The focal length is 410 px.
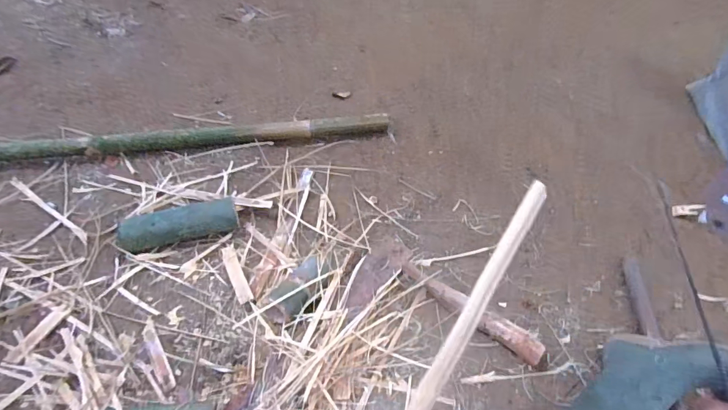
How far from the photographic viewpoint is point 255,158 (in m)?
1.303

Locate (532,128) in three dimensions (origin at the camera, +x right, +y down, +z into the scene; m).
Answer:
(0.615, -0.280, 1.480)

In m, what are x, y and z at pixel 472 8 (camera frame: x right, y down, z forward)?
(0.588, -1.056, 2.202)

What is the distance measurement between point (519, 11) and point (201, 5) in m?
1.646

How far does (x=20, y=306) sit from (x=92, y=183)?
0.401m

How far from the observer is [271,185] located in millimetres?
1227

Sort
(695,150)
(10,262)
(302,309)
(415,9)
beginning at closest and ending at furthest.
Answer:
(302,309), (10,262), (695,150), (415,9)

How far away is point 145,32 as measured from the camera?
6.287ft

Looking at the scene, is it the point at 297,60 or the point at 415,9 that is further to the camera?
the point at 415,9

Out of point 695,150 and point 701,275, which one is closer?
point 701,275

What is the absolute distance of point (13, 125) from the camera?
4.333ft

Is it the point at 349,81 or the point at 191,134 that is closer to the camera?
the point at 191,134

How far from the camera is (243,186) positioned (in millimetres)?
1212

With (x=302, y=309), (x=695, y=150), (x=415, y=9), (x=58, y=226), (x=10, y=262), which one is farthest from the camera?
(x=415, y=9)

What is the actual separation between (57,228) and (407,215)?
2.910 ft

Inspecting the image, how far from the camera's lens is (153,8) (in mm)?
2056

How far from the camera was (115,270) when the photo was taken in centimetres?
96.0

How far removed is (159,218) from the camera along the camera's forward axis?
996 mm

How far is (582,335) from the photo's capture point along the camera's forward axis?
2.996 feet

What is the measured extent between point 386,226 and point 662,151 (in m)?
1.134

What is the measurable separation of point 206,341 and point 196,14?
1801 mm

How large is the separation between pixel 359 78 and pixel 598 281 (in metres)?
1.167

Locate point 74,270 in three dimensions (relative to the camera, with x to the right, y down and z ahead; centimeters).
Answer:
(-64.8, 14.8, 96.0)
